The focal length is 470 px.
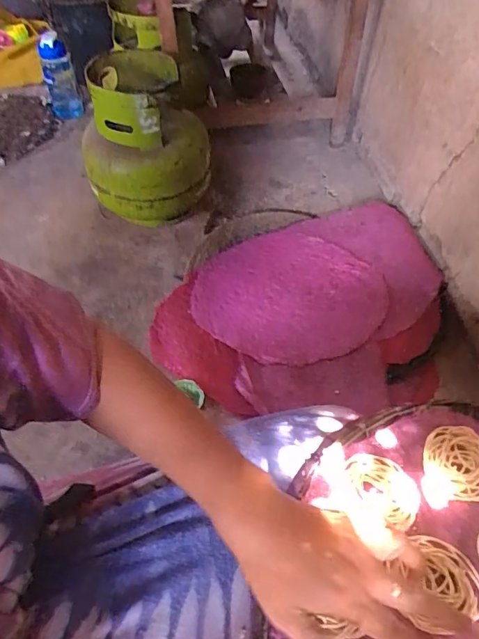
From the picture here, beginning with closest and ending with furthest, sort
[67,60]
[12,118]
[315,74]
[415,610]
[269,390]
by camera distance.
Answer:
1. [415,610]
2. [269,390]
3. [67,60]
4. [12,118]
5. [315,74]

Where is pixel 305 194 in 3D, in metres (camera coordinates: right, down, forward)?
(0.156, -0.295, 1.110)

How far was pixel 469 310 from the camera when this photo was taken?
0.82m

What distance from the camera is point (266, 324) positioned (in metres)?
0.83

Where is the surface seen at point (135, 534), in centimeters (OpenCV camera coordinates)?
(-9.3, 19.1, 41.7)

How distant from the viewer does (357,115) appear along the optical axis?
1118mm

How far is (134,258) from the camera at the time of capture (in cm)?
93.5

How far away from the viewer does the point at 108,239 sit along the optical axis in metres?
0.94

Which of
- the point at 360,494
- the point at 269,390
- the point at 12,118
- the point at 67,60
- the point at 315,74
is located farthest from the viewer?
the point at 315,74

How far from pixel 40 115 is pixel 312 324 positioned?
90.4cm

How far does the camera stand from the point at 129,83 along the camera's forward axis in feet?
2.80

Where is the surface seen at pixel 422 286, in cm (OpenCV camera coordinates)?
(34.2, -6.2, 87.5)

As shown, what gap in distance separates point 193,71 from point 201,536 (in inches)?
38.05

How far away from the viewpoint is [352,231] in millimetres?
971

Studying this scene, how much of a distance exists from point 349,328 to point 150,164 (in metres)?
0.46

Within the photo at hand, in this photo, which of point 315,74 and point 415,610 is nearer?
point 415,610

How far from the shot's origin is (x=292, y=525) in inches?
13.17

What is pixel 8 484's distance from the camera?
11.81 inches

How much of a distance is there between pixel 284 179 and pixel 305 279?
1.077ft

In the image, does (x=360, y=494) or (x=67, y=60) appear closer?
(x=360, y=494)

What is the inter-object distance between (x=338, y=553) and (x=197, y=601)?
14.4 cm

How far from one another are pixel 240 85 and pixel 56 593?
1047 millimetres

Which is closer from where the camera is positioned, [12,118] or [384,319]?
[384,319]
